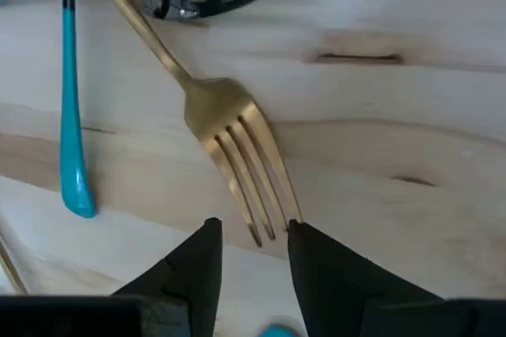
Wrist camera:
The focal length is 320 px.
Q1. Putting the gold fork located at (225, 119) and the blue-handled fork located at (74, 181) in a lunchbox without changing their sideways order in the image, on which side does the gold fork located at (225, 119) end up: left or right?
(A) right (B) left
A1. A

Q2. If the robot visits the gold fork located at (225, 119) first and then the blue-handled fork located at (74, 181), which way does it travel between them, right or left?
(A) left (B) right
A2. A

Q3. If the image is read out row by row starting from the top, is the gold fork located at (225, 119) reached before the blue-handled fork located at (74, 181)?
(A) no (B) yes
A3. B

